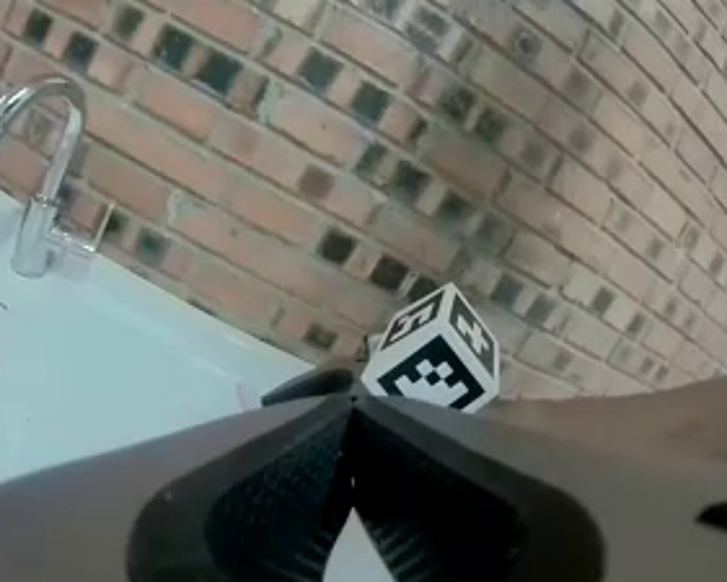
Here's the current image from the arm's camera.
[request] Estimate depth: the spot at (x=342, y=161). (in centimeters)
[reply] 46.8
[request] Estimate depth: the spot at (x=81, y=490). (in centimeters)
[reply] 5.9
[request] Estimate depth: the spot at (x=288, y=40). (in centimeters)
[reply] 39.8
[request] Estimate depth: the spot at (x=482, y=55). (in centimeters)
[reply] 43.4
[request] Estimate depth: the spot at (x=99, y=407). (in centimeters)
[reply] 36.0
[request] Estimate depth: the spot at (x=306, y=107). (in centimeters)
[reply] 43.5
